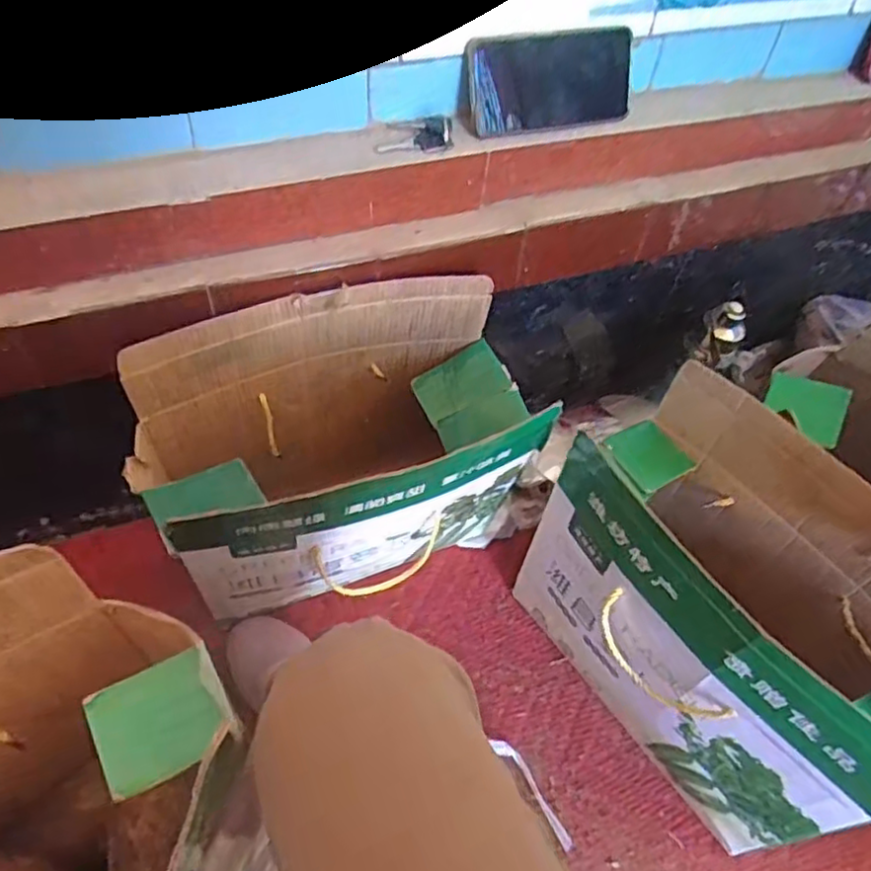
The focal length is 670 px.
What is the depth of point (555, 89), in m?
0.583
